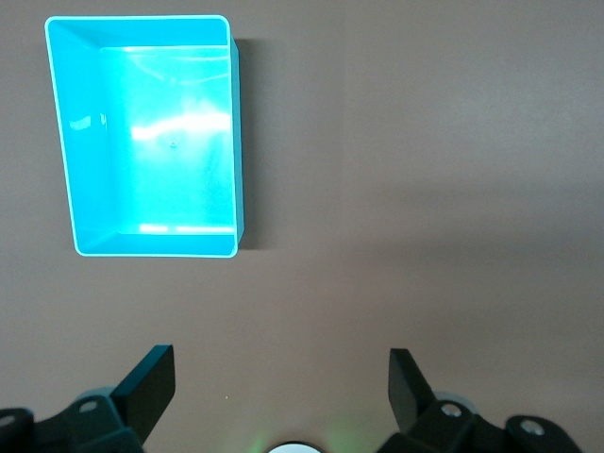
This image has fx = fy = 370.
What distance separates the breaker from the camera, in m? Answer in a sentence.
This photo doesn't show any breaker.
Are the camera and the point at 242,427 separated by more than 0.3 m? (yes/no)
Yes
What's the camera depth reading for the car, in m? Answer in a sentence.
I can't see the car here.
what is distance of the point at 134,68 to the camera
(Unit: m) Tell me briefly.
Roughly 0.571 m.
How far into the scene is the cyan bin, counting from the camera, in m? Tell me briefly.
Looks like 0.548 m.
